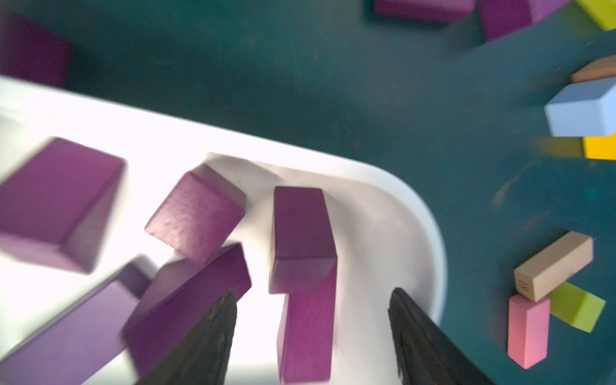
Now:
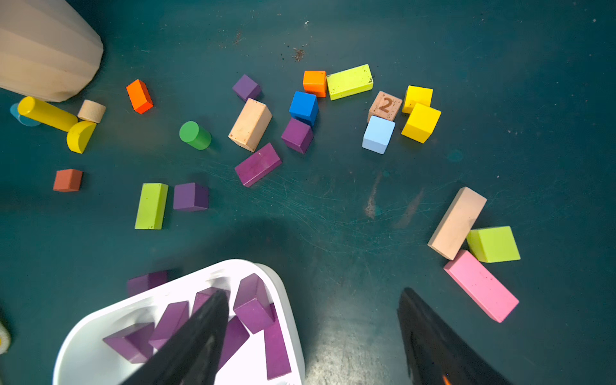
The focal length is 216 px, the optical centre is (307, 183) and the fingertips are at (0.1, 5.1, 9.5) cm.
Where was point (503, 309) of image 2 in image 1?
[534, 359]
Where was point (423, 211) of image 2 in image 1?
[533, 233]
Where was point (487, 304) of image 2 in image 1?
[528, 352]
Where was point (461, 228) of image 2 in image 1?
[561, 275]
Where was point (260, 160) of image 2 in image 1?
out of view
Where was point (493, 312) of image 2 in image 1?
[527, 359]
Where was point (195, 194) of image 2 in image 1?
out of view
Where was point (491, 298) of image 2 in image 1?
[534, 348]
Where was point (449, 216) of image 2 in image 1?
[562, 258]
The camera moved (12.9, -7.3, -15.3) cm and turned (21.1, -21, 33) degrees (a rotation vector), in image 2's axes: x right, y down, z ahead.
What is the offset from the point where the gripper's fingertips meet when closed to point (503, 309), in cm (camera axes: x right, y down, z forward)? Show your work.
Match in image 1: (534, 359)
Lens distortion: small
Without the rotation = (534, 359) rotated by (-21.1, 21, -33) degrees = (1570, 379)
Shift in x = 1570 − 503 = 1067 px
Pixels from centre = 1570 − 307 = 1263 px
Depth = (focal length × move right − pixels from centre × move ahead) / shift = (216 × 12.9 − 1263 × (-15.3)) / 1067 = (2786.4 − (-19323.9)) / 1067 = 22110.3 / 1067 = 20.7 cm
Right of the camera ≈ 18.8 cm
Down from the camera ≈ 11.3 cm
From the fingertips = (right, down, depth) − fingertips = (18.8, 11.3, 20.7) − (0.1, 5.1, 9.5) = (18.7, 6.2, 11.2) cm
Is that point where the fingertips would close? no
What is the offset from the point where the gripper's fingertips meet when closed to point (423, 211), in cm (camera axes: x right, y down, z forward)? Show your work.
Match in image 1: (533, 233)
Lens distortion: small
Without the rotation = (533, 233) rotated by (-21.1, 21, -33) degrees = (857, 102)
Shift in x = 857 − 423 = 434 px
Pixels from centre = 857 − 307 = 550 px
Depth = (focal length × move right − pixels from centre × move ahead) / shift = (216 × 12.9 − 550 × (-15.3)) / 434 = (2786.4 − (-8415)) / 434 = 11201.4 / 434 = 25.8 cm
Right of the camera ≈ 13.8 cm
Down from the camera ≈ 3.1 cm
From the fingertips = (right, down, depth) − fingertips = (13.8, 3.1, 25.8) − (0.1, 5.1, 9.5) = (13.7, -2.0, 16.3) cm
Is that point where the fingertips would close? no
